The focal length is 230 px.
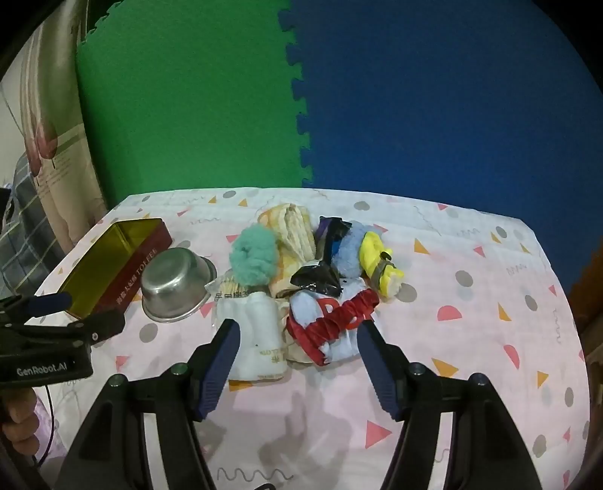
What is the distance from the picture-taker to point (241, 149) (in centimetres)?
46.6

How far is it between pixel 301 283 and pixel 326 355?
0.078 metres

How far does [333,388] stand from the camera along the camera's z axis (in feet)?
0.644

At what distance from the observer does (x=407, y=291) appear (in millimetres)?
269

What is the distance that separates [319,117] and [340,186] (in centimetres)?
15.2

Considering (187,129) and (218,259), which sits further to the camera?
(187,129)

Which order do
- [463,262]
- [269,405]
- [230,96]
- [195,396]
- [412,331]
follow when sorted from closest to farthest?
[195,396] < [269,405] < [412,331] < [463,262] < [230,96]

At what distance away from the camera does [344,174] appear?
1.474 ft

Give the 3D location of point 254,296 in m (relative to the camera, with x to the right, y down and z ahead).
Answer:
(-0.040, 0.034, 0.217)

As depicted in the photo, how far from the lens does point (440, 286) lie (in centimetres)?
26.8

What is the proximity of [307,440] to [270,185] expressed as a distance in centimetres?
48.5

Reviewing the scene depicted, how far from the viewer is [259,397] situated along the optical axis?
0.195 m

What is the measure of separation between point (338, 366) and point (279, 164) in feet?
1.364

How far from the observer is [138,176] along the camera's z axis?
585 mm

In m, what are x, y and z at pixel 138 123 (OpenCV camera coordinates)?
(-0.455, -0.390, 0.461)

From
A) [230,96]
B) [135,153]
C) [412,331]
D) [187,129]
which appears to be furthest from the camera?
[135,153]

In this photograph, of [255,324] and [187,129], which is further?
[187,129]

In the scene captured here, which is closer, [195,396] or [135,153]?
[195,396]

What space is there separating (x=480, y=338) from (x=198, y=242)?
0.452 meters

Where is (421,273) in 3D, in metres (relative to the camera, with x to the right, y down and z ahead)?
(0.171, 0.019, 0.288)

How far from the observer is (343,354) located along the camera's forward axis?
0.189 meters

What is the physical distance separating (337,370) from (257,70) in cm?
50.9

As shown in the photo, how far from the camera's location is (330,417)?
0.175 m
